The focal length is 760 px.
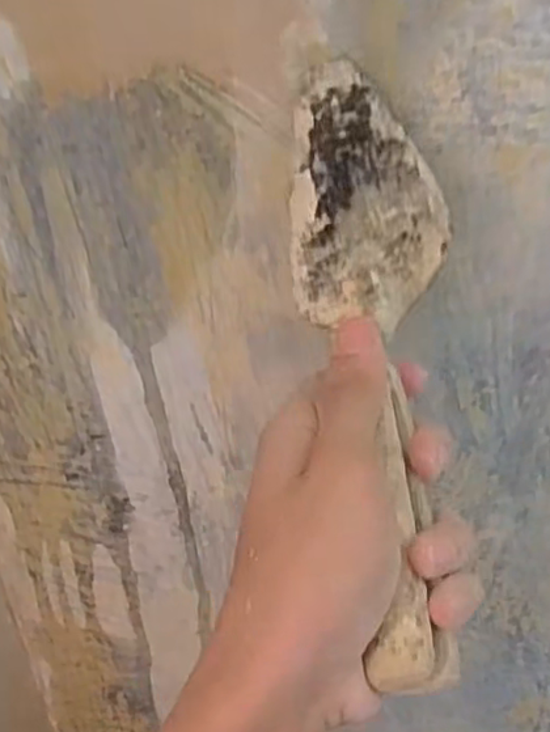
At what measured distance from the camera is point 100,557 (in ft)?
1.657

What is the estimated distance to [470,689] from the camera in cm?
43.2

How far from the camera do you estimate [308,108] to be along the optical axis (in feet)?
1.138

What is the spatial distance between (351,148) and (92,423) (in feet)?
0.719

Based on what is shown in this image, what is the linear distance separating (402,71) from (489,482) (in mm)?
182

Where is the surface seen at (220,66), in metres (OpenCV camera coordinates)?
(-0.021, -0.115, 0.364)

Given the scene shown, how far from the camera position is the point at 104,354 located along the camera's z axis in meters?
0.439

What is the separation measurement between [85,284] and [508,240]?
0.215 m

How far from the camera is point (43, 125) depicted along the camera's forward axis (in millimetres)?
404

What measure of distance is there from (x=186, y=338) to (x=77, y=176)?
88 millimetres

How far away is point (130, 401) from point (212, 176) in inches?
5.18

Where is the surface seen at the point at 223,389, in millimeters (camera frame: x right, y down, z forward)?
(-27, 17, 420)

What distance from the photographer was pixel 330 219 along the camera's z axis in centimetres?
33.3

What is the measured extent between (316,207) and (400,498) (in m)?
0.144

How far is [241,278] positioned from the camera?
1.289 feet

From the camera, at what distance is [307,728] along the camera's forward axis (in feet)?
0.684

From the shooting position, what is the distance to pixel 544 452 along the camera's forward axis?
365mm

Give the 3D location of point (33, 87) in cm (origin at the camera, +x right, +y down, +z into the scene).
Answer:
(-10.8, -11.7, 40.0)
